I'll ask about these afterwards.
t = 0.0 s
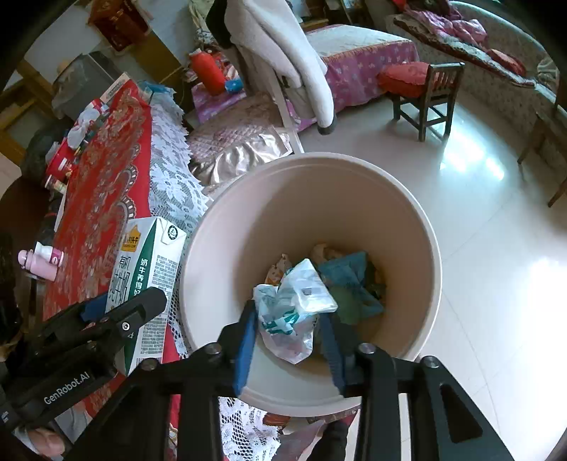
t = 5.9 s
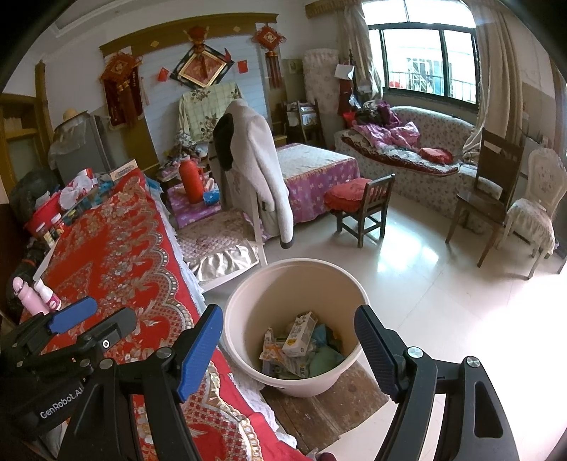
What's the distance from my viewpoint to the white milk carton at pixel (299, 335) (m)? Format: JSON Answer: {"estimate_m": 0.486}
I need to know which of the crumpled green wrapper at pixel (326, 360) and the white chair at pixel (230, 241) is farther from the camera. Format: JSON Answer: {"estimate": "white chair"}
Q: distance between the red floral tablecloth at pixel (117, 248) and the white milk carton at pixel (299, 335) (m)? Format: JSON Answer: {"estimate_m": 0.596}
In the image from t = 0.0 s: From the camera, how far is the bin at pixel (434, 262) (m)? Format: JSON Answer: {"estimate_m": 0.149}
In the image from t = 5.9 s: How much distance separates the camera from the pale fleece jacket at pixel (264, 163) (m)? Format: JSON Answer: {"estimate_m": 0.688}
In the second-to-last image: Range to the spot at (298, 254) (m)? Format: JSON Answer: {"estimate_m": 0.412}
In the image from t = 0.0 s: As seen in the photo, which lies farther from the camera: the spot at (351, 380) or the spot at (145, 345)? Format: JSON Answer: {"estimate": "spot at (145, 345)"}
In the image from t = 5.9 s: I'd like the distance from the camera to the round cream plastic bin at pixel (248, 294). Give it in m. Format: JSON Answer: {"estimate_m": 0.449}
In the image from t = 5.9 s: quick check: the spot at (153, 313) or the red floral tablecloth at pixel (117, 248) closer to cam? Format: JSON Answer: {"estimate": "spot at (153, 313)"}
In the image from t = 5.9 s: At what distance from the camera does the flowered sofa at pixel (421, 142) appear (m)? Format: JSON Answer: {"estimate_m": 1.963}
